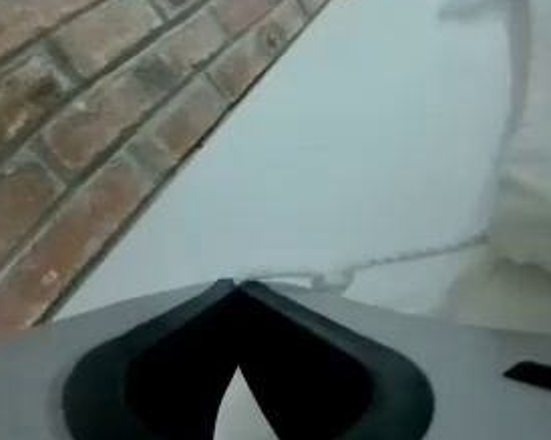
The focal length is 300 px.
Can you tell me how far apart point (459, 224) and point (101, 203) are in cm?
26.4

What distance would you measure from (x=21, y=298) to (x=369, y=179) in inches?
11.07

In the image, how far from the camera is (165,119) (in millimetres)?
280

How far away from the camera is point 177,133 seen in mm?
292

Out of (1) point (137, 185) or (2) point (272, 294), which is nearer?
(2) point (272, 294)

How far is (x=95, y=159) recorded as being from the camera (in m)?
0.24

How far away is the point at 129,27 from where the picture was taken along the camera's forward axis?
0.23m

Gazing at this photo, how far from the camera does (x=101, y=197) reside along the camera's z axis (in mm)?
247

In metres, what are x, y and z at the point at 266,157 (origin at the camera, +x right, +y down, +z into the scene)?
(-0.007, -0.049, 0.237)

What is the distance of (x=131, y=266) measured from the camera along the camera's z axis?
232mm

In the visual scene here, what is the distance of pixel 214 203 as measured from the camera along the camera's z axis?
9.14 inches

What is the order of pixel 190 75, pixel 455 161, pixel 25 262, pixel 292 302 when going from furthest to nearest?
pixel 190 75, pixel 25 262, pixel 455 161, pixel 292 302

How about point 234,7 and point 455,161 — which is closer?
point 455,161

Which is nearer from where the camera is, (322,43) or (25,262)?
(25,262)

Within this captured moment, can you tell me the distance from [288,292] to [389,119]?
0.14 m

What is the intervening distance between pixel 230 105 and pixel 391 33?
0.20 m

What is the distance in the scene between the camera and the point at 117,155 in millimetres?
251

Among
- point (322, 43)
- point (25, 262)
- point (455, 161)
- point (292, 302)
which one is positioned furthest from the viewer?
point (322, 43)

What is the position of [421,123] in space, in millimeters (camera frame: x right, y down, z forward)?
(89, -54, 170)

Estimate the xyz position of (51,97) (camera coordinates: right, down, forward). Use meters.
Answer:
(-0.188, -0.093, 0.197)

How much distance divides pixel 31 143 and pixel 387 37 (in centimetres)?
34.5

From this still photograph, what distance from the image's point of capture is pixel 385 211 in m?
0.15
